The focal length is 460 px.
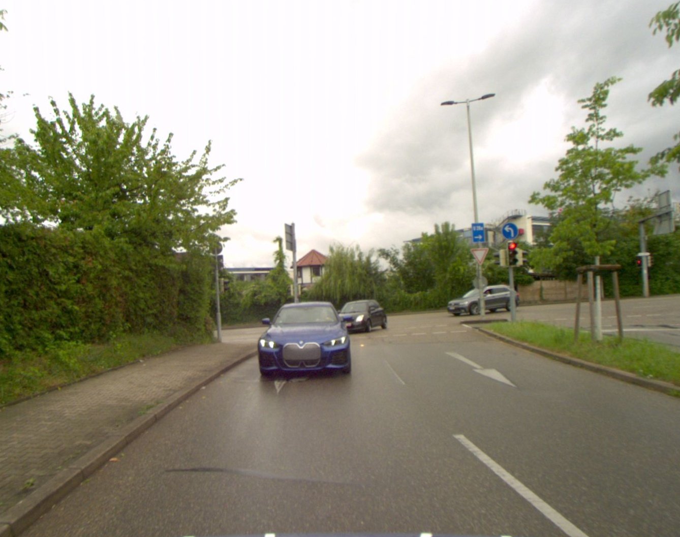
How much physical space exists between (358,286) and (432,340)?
3015 cm

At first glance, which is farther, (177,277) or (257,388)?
(177,277)

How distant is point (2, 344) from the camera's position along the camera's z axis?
698 cm

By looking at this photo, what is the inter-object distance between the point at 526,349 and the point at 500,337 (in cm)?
292

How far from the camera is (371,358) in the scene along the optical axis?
1212 cm

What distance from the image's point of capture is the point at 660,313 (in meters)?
22.3

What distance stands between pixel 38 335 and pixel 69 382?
1.31m

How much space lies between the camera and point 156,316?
43.1ft

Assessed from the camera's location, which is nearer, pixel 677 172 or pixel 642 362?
pixel 677 172

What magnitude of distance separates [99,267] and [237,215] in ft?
20.0

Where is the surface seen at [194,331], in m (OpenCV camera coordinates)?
(-5.19, 2.21, 15.50)

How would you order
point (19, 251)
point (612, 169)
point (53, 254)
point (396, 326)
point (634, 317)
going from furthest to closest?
point (396, 326), point (634, 317), point (612, 169), point (53, 254), point (19, 251)

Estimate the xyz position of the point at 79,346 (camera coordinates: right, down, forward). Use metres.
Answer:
(-5.82, 1.72, 9.41)

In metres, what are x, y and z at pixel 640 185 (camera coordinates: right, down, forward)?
(5.72, -1.56, 10.23)

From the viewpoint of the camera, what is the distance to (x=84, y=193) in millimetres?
12066

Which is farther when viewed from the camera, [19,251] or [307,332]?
[307,332]

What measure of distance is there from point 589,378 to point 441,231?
36584 millimetres

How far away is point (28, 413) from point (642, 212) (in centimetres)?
5471

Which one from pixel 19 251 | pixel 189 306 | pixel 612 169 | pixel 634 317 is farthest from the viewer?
pixel 634 317

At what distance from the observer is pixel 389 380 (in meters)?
9.08

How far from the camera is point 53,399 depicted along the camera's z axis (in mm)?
6874

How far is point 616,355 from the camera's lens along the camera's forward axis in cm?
980

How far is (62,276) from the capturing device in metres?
8.95
